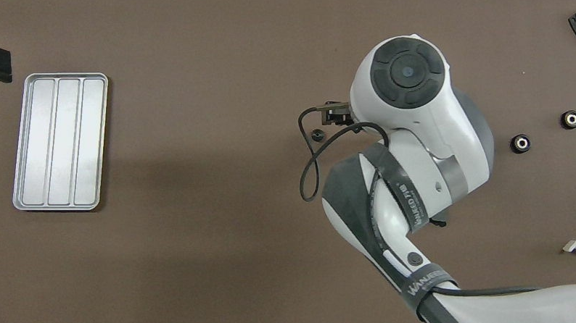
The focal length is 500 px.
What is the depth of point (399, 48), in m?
0.463
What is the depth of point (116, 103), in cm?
88.5
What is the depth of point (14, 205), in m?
0.851
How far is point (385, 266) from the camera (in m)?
0.460
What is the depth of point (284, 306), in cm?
84.7
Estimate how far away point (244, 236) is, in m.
0.856
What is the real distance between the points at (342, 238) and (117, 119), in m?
0.450
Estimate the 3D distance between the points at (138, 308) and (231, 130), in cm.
33.8
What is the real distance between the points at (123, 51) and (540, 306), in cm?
79.7
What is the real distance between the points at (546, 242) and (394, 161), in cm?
50.8
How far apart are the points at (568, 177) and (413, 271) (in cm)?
56.1
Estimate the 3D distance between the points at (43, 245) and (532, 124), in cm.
87.9
